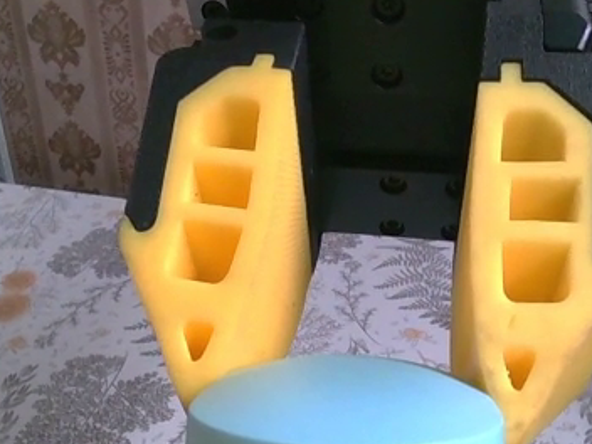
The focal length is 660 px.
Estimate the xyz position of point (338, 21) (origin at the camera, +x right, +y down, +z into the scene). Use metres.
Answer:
(0.009, -0.040, 0.135)

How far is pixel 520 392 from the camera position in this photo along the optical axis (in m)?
0.091

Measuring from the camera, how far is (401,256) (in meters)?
0.669

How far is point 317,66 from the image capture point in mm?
143

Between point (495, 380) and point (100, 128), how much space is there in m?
0.766

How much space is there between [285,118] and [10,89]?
0.774 meters

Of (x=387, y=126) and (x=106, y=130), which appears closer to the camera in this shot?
(x=387, y=126)

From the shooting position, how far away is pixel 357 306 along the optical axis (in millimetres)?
595

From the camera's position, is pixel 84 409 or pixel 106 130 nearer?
pixel 84 409

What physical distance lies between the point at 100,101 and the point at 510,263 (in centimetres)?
74.3

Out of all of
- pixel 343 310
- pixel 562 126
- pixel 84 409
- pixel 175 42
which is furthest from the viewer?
pixel 175 42

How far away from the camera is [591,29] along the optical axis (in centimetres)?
11.7

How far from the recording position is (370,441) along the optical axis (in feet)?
0.208

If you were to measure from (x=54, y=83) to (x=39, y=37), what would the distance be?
52 millimetres

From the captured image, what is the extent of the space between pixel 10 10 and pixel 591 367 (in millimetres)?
788

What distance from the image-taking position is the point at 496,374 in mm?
92

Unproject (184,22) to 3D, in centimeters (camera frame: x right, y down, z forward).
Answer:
(-11.8, -21.0, 71.4)

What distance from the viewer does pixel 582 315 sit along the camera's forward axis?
0.094 meters

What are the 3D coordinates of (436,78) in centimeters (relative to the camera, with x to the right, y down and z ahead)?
(3.0, -3.0, 13.9)

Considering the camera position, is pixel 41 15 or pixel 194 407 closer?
pixel 194 407

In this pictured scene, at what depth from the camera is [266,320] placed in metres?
0.111

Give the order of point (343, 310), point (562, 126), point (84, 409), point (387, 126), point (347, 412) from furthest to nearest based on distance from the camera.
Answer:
point (343, 310) → point (84, 409) → point (387, 126) → point (562, 126) → point (347, 412)

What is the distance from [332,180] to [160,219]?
0.197 feet
